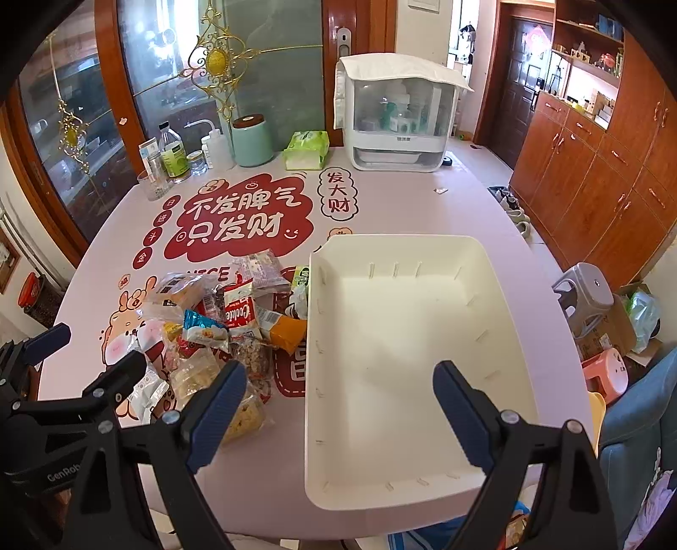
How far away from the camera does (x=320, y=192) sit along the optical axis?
0.543 m

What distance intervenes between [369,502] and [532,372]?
1.007 feet

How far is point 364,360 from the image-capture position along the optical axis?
1.073ft

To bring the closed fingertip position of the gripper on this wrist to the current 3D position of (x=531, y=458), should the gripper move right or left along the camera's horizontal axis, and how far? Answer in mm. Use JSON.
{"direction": "right", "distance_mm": 58}

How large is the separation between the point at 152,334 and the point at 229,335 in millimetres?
161

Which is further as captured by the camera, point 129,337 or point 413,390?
point 129,337

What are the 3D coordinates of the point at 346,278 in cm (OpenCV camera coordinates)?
(1.1, -2.0, 39.4)

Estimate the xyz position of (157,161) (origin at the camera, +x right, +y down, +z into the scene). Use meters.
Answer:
(-0.538, -0.384, 0.553)

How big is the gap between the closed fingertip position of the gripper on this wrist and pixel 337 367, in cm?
20.1

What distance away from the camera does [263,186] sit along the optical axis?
56.8 centimetres

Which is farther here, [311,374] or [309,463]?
[311,374]

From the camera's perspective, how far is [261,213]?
1.659 ft

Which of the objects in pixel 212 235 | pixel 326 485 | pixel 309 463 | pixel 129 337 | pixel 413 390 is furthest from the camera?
pixel 212 235

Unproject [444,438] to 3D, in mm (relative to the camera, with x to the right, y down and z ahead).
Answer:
(130, 181, 263)

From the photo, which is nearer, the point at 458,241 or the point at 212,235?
the point at 458,241

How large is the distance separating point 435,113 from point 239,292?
56.5cm

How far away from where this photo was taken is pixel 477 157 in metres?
2.258

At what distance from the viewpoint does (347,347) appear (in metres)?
0.338

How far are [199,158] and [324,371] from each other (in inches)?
27.16

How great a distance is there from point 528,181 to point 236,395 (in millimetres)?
2326

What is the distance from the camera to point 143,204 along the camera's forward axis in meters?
0.573

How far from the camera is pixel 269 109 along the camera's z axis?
603 millimetres

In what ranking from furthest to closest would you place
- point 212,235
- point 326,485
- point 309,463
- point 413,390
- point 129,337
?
1. point 212,235
2. point 129,337
3. point 413,390
4. point 326,485
5. point 309,463

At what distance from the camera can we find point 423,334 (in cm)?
34.5

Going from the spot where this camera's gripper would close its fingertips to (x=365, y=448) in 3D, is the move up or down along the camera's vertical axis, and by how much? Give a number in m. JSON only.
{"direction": "down", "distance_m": 0.147}

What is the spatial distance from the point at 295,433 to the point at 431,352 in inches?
8.09

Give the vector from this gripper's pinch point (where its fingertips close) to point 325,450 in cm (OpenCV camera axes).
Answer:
(-1.7, 14.7, 12.9)
